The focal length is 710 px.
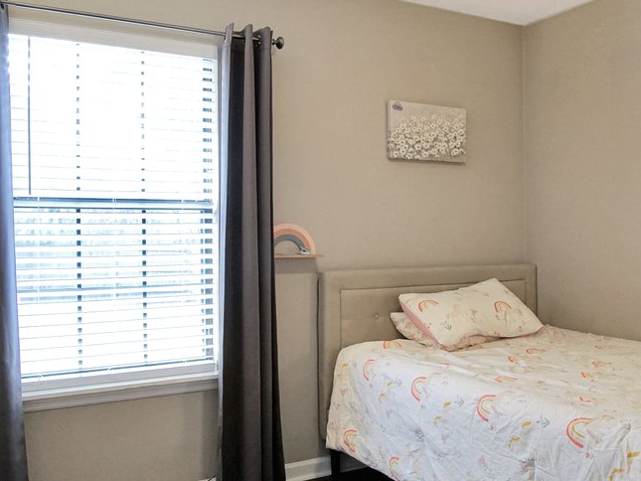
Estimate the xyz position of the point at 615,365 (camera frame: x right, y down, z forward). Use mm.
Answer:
(1222, 516, 2833)

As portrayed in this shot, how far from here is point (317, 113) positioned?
11.8 ft

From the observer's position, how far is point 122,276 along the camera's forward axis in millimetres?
3180

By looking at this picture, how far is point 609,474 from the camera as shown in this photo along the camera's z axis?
6.34 ft

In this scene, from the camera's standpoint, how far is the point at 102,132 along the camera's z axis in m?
3.14

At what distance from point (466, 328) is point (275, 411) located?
0.99 m

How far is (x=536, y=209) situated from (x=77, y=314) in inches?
103

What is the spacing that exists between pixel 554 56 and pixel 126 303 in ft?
8.93

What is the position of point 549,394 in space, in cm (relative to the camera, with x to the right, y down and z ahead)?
(78, 52, 235)

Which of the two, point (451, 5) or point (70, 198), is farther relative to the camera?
point (451, 5)

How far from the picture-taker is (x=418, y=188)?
12.8 feet

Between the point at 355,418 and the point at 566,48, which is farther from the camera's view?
the point at 566,48

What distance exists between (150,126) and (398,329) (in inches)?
61.2

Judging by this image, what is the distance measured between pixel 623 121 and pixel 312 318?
191 centimetres

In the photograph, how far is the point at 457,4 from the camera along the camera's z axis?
12.8 ft

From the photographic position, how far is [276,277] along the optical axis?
3500mm

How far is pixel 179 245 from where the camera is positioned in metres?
3.31

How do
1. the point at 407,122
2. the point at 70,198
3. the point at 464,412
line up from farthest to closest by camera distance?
the point at 407,122 > the point at 70,198 > the point at 464,412

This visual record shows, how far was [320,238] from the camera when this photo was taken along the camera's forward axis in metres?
3.61

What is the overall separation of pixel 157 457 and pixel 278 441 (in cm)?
54

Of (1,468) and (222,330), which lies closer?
(1,468)

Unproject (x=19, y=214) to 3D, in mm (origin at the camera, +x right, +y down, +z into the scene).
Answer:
(-1225, -108, 3005)

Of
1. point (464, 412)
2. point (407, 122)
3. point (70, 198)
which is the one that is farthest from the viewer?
point (407, 122)
